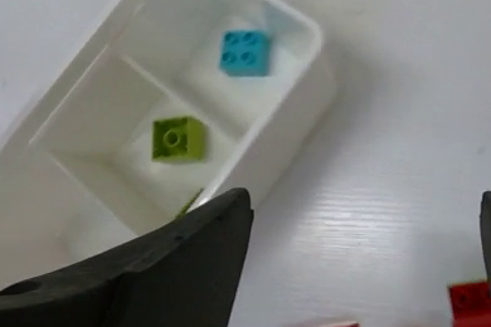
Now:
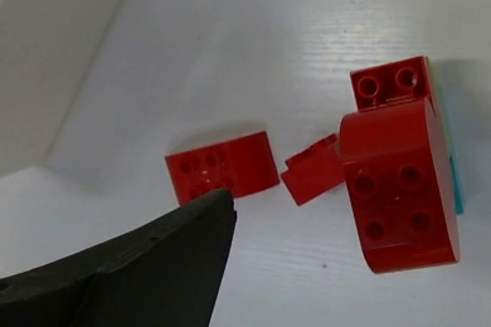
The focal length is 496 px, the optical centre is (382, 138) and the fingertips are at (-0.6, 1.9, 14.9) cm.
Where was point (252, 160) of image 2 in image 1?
out of view
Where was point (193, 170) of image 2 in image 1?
out of view
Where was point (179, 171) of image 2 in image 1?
out of view
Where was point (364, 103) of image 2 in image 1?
[457, 311]
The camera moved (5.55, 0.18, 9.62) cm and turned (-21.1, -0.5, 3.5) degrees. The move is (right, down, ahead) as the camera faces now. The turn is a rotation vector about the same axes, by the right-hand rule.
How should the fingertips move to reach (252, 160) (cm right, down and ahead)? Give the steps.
In image 1: out of view, so can't triangulate
Depth by eye: about 26.9 cm
Right of the camera = (x - centre x) * depth / focal length = (252 - 382) * 26.9 / 496 = -7.1 cm
Down from the camera = (y - centre y) * depth / focal length = (160 - 138) * 26.9 / 496 = 1.2 cm
From the fingertips = (right, down, depth) - fingertips = (-7.1, 1.2, 26.9) - (-0.6, 1.9, 14.9) = (-6.5, -0.7, 12.0) cm
Would the fingertips close on that exact spot? no
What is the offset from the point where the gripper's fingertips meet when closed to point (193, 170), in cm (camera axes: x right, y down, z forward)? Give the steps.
In image 1: out of view, so can't triangulate
Depth by eye: about 26.8 cm
Right of the camera = (x - centre x) * depth / focal length = (193 - 382) * 26.8 / 496 = -10.2 cm
Down from the camera = (y - centre y) * depth / focal length = (170 - 138) * 26.8 / 496 = 1.7 cm
From the fingertips = (right, down, depth) - fingertips = (-10.2, 1.7, 26.8) - (-0.6, 1.9, 14.9) = (-9.6, -0.2, 11.9) cm
Would the fingertips close on that exact spot? no
